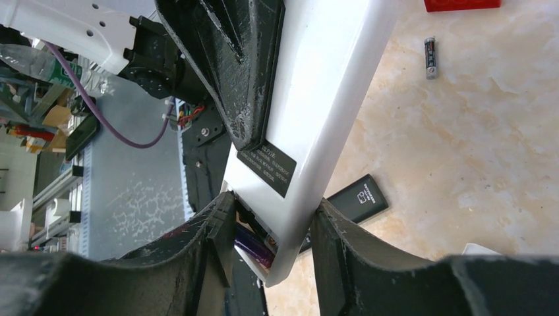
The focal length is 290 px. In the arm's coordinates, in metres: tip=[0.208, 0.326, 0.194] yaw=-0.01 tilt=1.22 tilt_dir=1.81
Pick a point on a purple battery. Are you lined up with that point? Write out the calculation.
Purple battery: pixel (253, 244)
Spot straight below the gripper: (272, 199)
Error right in the image ≈ -0.002 m
Error up in the image ≈ -0.023 m
Image right, in the arm's axes = (cos(yaw), sin(yaw)) = (cos(-0.01), sin(-0.01)) = (1.000, -0.010)
Image up, in the arm's axes = (-sin(yaw), cos(yaw)) = (0.010, 1.000)
Move = error right × image right + error up × image up = -0.002 × (1.000, -0.010) + (-0.023) × (0.010, 1.000) = (-0.002, -0.023) m
Goal = tip + move = (0.208, 0.326) + (-0.002, -0.023) = (0.206, 0.303) m
Length of the move = √((-0.002)² + (-0.023)²) = 0.023 m
Lined up (within 0.02 m)? 0.023 ≥ 0.02, so no
